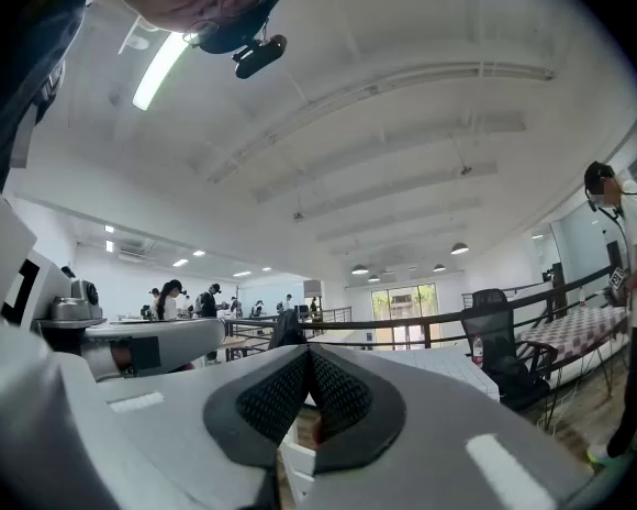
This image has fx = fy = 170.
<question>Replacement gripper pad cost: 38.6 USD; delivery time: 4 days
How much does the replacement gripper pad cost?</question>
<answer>38.6 USD</answer>
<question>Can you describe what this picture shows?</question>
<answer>A wide fisheye view of a bright white room with a dark gripper in front, people standing in the background and on the right, a black office chair, tables and a dark railing.</answer>
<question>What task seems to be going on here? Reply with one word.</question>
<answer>Unclear</answer>
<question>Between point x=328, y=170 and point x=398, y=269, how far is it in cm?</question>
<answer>481</answer>
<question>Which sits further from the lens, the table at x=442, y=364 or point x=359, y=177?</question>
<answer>point x=359, y=177</answer>
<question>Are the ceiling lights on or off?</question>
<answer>They are on</answer>
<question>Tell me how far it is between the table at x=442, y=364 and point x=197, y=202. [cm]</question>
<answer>355</answer>
